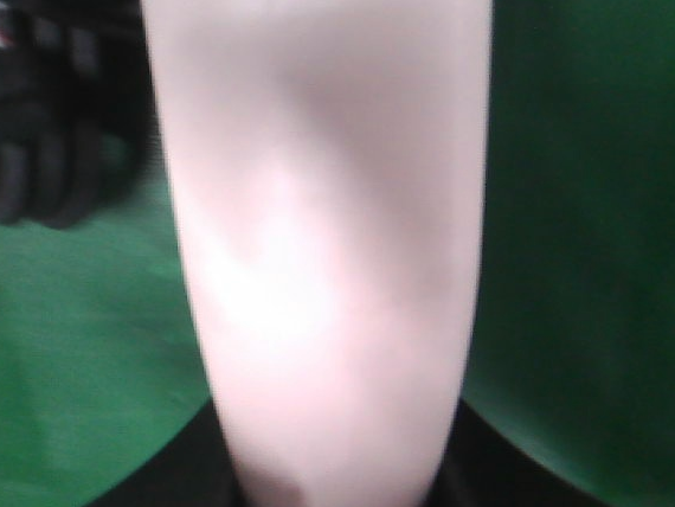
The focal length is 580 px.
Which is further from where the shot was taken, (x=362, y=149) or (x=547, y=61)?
(x=547, y=61)

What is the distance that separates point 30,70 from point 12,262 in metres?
0.065

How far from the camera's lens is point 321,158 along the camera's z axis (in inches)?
2.73

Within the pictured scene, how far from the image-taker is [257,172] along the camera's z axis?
71 millimetres

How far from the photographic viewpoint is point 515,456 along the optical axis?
83mm

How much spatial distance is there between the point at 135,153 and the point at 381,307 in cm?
8.8

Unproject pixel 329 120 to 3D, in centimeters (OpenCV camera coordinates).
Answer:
(-0.1, -1.6, 6.8)

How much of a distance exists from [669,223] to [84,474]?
0.589ft

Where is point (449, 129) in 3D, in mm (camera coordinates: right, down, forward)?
(14, -15, 71)

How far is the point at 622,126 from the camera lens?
13.5 centimetres

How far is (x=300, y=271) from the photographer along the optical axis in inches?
2.91

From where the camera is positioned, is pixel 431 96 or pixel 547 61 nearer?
pixel 431 96

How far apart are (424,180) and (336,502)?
41 millimetres

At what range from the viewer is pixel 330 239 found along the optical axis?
7.2 centimetres

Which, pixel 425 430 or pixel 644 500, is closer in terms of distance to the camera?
pixel 425 430

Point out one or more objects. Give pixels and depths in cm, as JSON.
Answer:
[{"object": "broom", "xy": [326, 265], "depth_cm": 7.4}]

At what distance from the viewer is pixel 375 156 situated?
7.0 cm

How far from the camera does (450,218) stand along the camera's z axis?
2.99 inches
